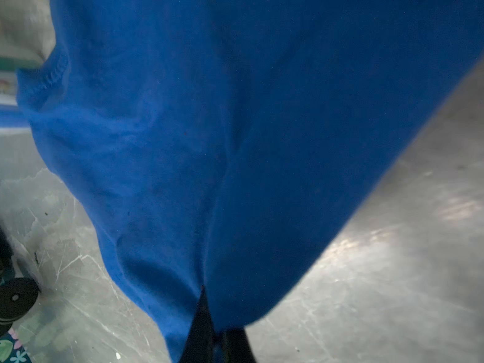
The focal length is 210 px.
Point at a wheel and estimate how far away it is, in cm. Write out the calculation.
Location: (13, 298)
Endpoints: (2, 284), (23, 315)
Size in the image = sqrt((23 - 2)**2 + (315 - 284)**2) = 37 px
Real size ~ 5.7 cm
Distance = focal length * real size / size in the image = 210 * 5.7 / 37 = 32.4 cm
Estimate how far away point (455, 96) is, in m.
0.078
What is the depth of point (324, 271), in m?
0.119
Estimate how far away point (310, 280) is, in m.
0.124
